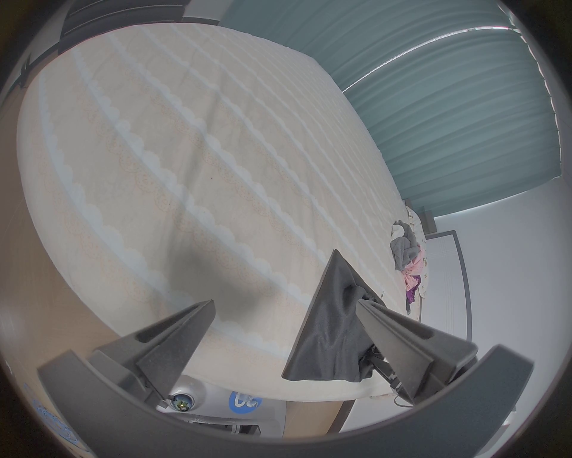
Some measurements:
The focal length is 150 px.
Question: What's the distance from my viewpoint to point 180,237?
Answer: ~12.5 cm

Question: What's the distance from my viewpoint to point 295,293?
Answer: ~19.8 cm

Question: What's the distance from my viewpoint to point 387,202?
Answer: ~67.5 cm

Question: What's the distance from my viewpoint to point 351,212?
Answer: ~35.9 cm

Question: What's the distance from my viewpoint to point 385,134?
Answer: ~114.0 cm

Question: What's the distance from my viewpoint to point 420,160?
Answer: ~112.8 cm

